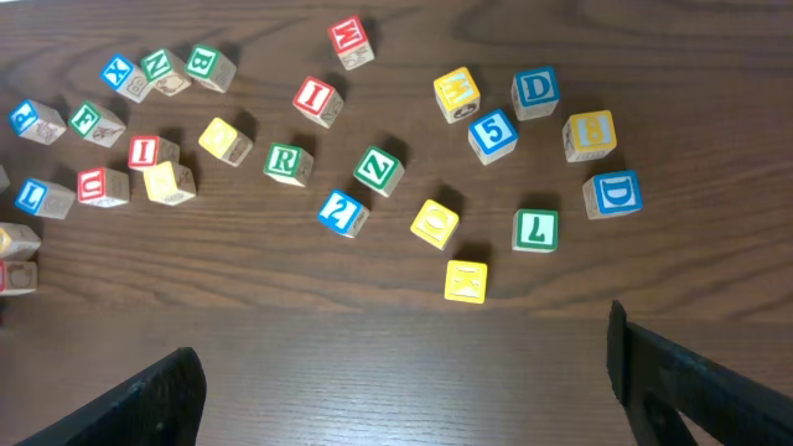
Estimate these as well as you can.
side offset from the gripper to the yellow block located at (x=466, y=273): right: 56 mm
the yellow block located at (x=466, y=273) axial distance ahead of gripper: 194 mm
